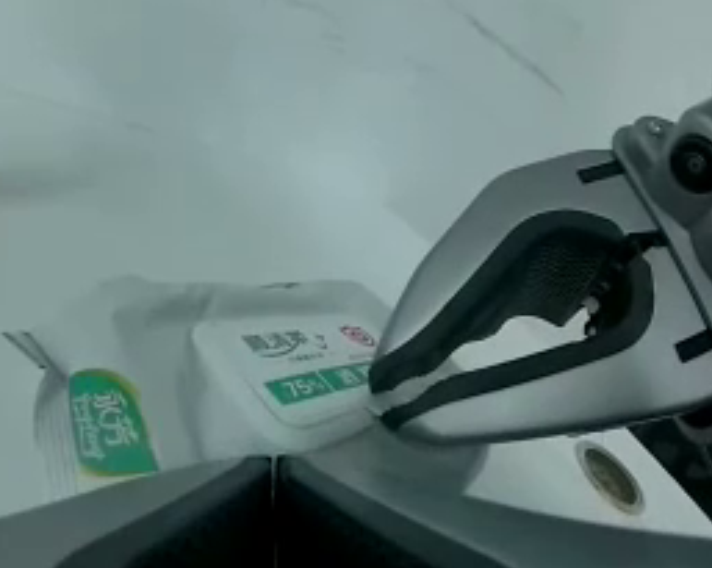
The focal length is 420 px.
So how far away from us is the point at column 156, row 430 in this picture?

I'd say 4.3 inches.

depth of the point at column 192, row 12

The camera is 16.2 inches from the point at column 192, row 12.

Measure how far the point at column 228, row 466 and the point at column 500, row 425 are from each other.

That's roughly 3.0 inches.

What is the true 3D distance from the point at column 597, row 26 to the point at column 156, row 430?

They're about 37.3 inches apart.

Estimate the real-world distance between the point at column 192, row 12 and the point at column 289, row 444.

roughly 19.6 inches

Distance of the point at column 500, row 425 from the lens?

Around 4.7 inches.

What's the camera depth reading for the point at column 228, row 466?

Maybe 3.9 inches.

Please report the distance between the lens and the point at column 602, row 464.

Roughly 12.0 inches from the viewpoint.

